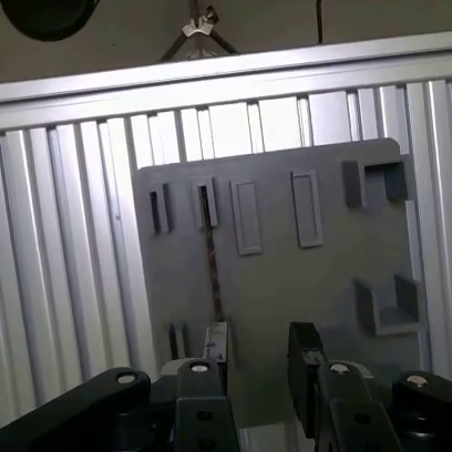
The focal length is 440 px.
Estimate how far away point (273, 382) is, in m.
0.35
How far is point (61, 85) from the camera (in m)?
0.34
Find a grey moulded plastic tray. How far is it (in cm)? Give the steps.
Position in the image: (307, 223)
Endpoints: (150, 302), (409, 270)
Apparent span = √((409 − 150)² + (302 − 270)²) = 261 px
True span ≈ 20.5 cm
Distance from the camera = focal length × true span / apparent span = 440 × 20.5 / 261 = 34.6 cm
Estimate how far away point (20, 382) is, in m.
0.35
